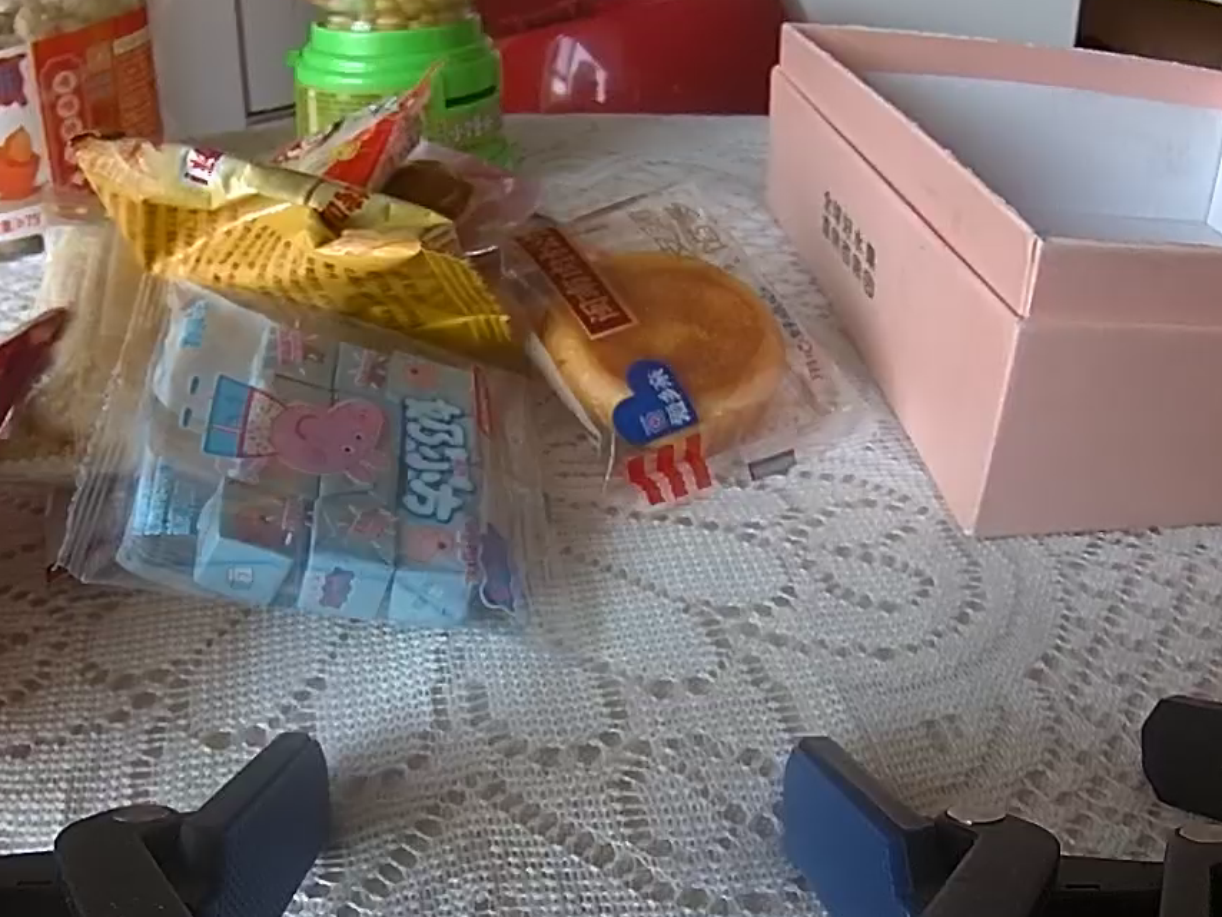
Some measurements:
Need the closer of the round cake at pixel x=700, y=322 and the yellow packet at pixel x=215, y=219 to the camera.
yellow packet

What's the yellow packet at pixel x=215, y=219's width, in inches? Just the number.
1.0

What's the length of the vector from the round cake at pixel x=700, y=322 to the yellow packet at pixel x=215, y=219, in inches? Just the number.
4.3

